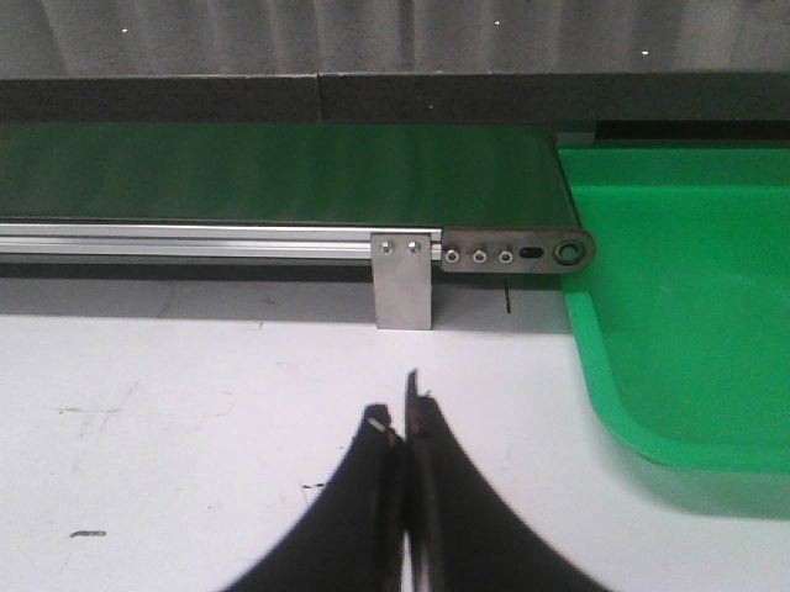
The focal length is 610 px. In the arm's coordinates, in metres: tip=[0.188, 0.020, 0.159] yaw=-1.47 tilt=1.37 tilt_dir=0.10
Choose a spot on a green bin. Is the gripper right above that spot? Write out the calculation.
Green bin: at (691, 321)
Where the gripper would land: below the image
Error right in the image ≈ 0.171 m
Error up in the image ≈ 0.218 m
Image right, in the arm's axes = (cos(yaw), sin(yaw)) = (cos(-1.47), sin(-1.47)) = (0.101, -0.995)
Image up, in the arm's axes = (-sin(yaw), cos(yaw)) = (0.995, 0.101)
Move = error right × image right + error up × image up = 0.171 × (0.101, -0.995) + 0.218 × (0.995, 0.101) = (0.234, -0.148) m
New position = tip + move = (0.188, 0.020) + (0.234, -0.148) = (0.422, -0.128) m
Distance to move = √(0.234² + (-0.148)²) = 0.277 m
Lined up (within 0.02 m)? 0.277 ≥ 0.02, so no
